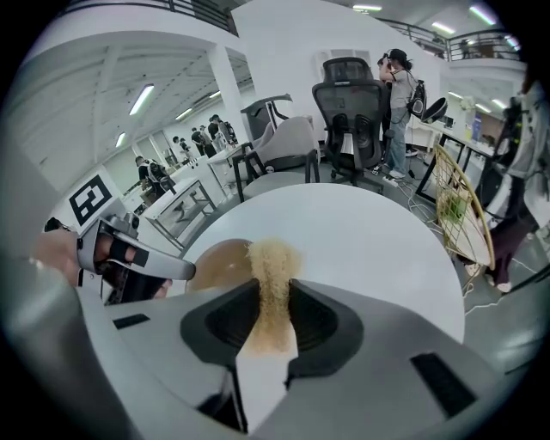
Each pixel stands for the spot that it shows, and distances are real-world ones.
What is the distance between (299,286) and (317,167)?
732mm

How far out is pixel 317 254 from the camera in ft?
0.618

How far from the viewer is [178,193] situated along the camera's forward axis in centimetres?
116.2

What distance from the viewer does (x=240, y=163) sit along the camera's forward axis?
1.047 metres

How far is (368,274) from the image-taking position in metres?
0.145

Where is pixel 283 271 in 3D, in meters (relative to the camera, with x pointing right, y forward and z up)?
(0.007, 0.104, -0.045)

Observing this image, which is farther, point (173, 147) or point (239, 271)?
point (173, 147)

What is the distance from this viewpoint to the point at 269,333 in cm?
9.6

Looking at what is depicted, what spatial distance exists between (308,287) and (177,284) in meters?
0.249

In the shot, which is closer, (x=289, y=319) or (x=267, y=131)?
(x=289, y=319)

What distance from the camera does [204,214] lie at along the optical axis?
1682 millimetres

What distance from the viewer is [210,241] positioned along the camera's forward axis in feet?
0.865

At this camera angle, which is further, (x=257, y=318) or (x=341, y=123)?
(x=341, y=123)

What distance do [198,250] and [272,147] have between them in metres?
0.912

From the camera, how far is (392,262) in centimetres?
14.3

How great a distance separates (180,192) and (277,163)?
1408 millimetres

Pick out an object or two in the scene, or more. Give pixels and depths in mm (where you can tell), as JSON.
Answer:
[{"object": "scrubber", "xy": [272, 259], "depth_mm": 107}, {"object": "bowl", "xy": [216, 262], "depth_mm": 178}, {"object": "wire rack", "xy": [460, 207]}]

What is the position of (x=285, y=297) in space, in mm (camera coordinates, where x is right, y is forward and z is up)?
(9, 99, -69)
